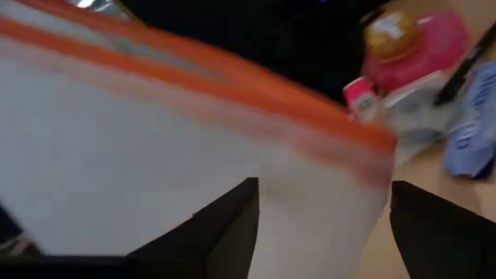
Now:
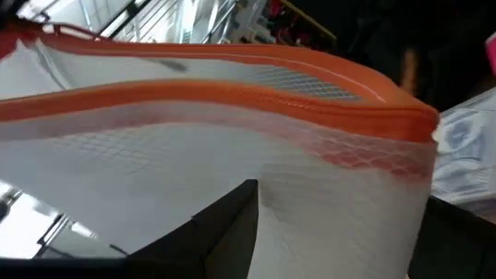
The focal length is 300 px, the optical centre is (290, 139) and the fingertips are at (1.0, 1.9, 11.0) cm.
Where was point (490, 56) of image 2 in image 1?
[346, 97]
